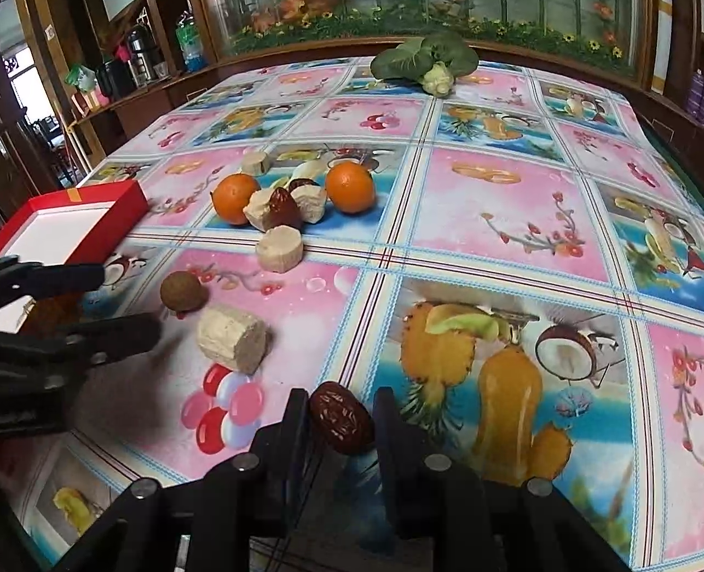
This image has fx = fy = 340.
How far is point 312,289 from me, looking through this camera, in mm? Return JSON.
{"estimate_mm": 169}
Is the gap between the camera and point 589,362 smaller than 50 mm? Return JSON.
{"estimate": false}
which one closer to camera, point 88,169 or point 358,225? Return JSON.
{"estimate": "point 358,225"}
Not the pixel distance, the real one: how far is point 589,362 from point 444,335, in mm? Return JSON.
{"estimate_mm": 73}
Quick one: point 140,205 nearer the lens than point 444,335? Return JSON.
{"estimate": false}
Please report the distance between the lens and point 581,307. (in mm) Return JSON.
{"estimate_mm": 145}
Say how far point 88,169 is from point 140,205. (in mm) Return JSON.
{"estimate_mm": 2108}
